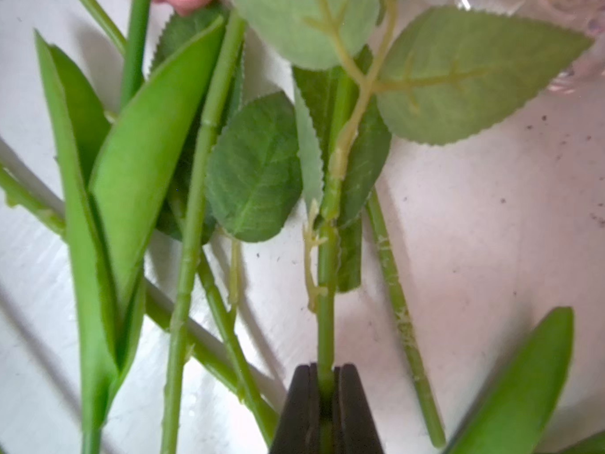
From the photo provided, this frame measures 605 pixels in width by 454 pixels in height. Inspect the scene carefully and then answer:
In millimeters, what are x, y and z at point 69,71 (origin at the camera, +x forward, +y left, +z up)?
(98, 71, 45)

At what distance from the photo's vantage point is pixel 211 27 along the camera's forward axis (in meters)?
0.092

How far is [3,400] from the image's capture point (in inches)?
5.02

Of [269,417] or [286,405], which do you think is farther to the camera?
[269,417]

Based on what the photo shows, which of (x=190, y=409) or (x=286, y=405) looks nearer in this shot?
(x=286, y=405)

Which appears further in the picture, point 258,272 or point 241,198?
point 258,272

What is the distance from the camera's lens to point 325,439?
0.069 m

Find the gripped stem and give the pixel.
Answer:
(325, 306)

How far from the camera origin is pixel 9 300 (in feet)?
0.404

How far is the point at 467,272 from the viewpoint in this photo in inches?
4.31

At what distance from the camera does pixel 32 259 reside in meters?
0.121

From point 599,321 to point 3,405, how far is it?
232 millimetres

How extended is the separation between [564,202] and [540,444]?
0.297 feet

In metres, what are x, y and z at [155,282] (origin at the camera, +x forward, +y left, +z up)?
(0.119, 0.054, -0.019)

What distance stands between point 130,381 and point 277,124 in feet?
0.350

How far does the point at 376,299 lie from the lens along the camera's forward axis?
113mm

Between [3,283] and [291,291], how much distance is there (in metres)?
0.106

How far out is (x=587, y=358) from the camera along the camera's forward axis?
10.9 centimetres
